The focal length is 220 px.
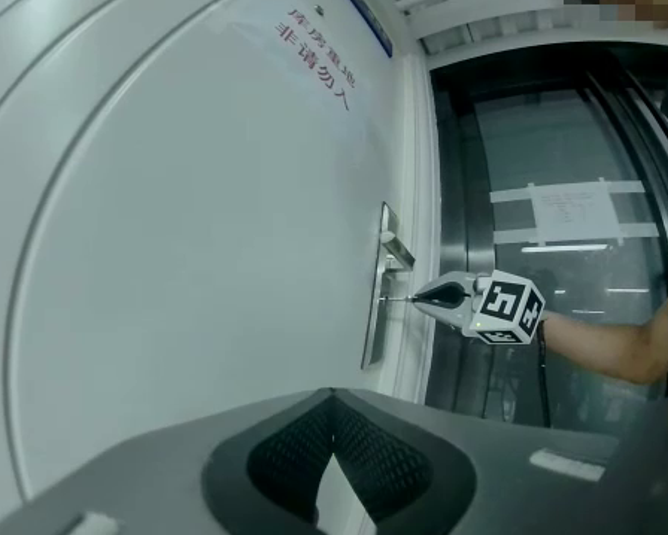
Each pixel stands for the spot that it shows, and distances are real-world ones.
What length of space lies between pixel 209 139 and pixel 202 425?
231 millimetres

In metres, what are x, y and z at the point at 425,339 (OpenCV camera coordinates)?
(0.217, 0.168, 0.491)

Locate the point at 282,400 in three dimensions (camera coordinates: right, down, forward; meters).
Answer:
(-0.023, 0.060, 0.090)

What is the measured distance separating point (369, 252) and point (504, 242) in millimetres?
671

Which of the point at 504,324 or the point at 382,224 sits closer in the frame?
the point at 504,324

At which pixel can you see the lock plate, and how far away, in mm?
(375,304), 408 mm

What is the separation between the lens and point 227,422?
2.66 inches

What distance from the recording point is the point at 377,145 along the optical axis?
0.457m

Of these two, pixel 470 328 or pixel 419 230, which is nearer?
pixel 470 328

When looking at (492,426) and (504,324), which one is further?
(504,324)

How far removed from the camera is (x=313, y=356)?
0.287 m

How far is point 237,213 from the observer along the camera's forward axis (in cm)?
21.2

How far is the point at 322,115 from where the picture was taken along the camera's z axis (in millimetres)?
315

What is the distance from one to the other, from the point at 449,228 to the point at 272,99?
724mm

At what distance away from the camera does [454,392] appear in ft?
2.021

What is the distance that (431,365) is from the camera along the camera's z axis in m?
0.639

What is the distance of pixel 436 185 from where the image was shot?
63.7cm

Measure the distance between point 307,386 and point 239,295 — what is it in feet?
0.518
